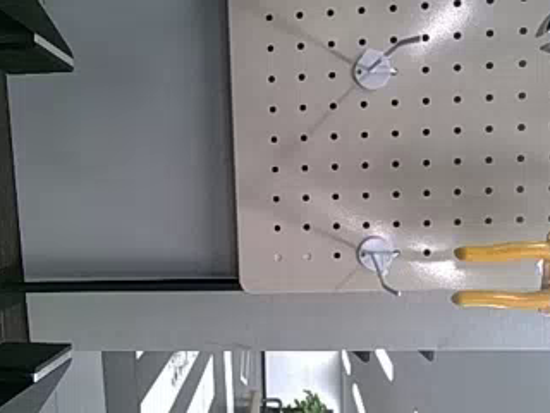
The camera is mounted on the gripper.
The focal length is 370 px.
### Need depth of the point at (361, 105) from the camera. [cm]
36.0 cm

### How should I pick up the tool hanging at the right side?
Grip it by its coloured handles and lift it gently clear of the board.

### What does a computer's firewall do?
Filters network traffic to block unwanted connections

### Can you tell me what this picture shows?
A beige pegboard with two metal hooks on round bases and a tool with yellow-orange handles at the right, beside grey panels, with a bright area and a green plant along the bottom.

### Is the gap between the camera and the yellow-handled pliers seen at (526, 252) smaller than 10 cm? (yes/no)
No

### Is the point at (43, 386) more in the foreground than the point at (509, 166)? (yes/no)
Yes

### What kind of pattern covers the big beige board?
A grid of small round holes

